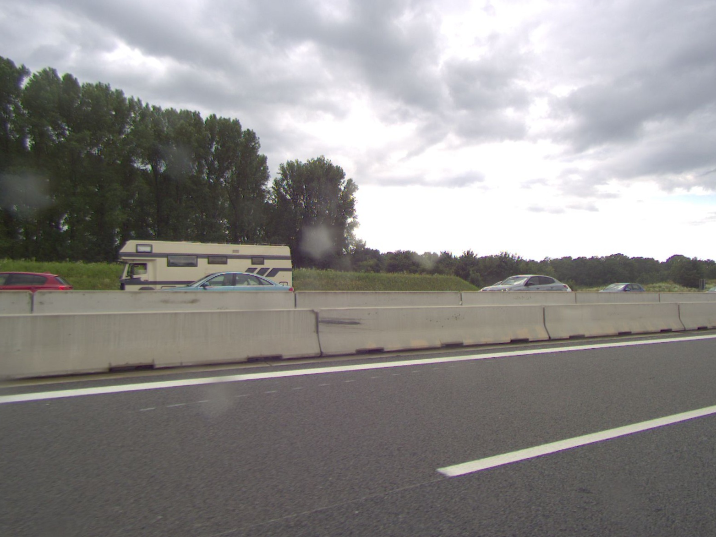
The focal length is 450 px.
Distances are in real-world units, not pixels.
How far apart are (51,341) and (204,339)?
2.03 metres

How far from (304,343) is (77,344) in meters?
3.42

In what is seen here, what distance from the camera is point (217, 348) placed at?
725 centimetres

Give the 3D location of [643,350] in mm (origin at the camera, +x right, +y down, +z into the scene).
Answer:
(5776, 1603, 9106)

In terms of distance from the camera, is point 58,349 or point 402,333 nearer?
point 58,349

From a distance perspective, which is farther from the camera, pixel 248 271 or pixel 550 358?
pixel 248 271

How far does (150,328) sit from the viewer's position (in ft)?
22.5

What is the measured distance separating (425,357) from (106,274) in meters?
41.0

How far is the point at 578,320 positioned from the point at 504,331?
9.10 feet

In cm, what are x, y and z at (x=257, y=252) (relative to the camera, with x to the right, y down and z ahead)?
(-571, -87, 2571)

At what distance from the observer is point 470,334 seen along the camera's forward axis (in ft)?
32.1

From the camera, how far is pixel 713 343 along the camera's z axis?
1091cm

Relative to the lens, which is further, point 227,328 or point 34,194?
point 34,194

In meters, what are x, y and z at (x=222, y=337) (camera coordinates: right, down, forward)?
(-2.20, 1.09, 7.37)

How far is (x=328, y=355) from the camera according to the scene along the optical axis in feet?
26.7

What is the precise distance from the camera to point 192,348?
23.3 feet

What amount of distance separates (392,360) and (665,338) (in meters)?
7.70

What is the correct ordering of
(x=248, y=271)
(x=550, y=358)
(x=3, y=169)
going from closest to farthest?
(x=550, y=358) → (x=248, y=271) → (x=3, y=169)

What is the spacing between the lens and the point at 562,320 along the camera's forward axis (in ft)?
37.3

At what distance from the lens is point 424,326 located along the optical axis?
935cm

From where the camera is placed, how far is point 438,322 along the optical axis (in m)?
9.50

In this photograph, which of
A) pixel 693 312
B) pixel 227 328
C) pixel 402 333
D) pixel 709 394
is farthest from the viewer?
pixel 693 312

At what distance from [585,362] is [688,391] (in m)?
1.91
